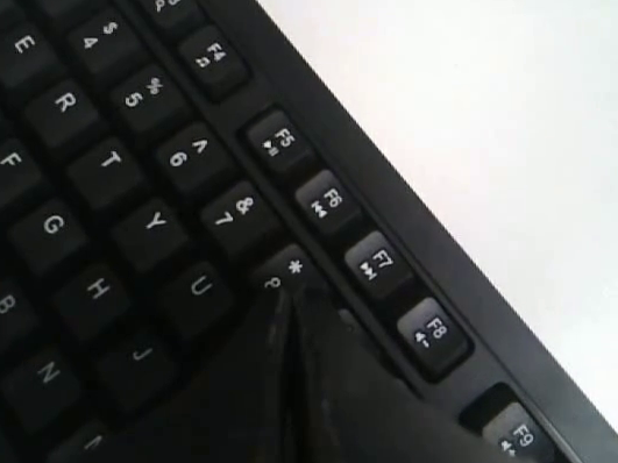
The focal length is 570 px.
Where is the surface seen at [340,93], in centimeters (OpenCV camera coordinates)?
(0.9, -4.0, 16.3)

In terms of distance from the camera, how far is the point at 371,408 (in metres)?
0.073

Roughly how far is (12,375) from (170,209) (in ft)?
0.164

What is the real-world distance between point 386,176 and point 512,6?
0.071 m

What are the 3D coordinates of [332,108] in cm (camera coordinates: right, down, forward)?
(0.6, -3.1, 14.4)

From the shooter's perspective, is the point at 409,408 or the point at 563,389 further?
the point at 563,389

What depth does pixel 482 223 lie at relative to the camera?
0.157 metres

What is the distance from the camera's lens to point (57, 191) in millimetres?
136

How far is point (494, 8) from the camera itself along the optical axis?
0.554 feet

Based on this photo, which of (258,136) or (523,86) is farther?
(523,86)

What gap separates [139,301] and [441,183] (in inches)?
3.37

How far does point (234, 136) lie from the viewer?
0.142 m

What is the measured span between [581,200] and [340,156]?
67mm

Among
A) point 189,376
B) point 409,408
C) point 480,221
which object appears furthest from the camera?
point 480,221

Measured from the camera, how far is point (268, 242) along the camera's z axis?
5.34 inches

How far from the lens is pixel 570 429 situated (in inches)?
5.26

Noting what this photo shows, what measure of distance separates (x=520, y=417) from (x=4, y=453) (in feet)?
0.369

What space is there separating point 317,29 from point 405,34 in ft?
0.085

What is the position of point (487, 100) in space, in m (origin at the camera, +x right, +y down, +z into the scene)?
(0.050, -0.037, 0.163)

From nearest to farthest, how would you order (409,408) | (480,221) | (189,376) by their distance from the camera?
1. (409,408)
2. (189,376)
3. (480,221)

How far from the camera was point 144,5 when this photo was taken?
0.143 meters

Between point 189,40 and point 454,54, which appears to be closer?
point 189,40

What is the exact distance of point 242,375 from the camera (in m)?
0.081
